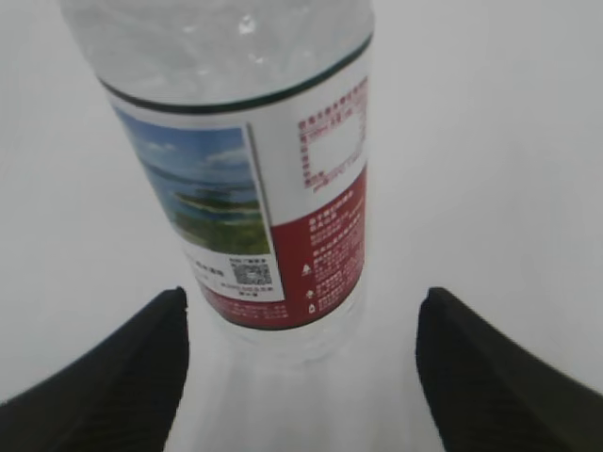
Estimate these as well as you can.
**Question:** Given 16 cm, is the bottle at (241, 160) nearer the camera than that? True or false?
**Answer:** true

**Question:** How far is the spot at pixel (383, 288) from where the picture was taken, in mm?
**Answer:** 197 mm

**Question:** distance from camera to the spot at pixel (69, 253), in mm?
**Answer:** 226 mm

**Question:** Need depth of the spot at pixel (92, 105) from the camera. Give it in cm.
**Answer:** 30.8 cm

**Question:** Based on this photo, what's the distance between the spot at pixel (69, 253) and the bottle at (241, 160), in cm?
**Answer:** 16.6 cm

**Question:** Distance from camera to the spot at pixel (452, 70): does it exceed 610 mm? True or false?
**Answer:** false

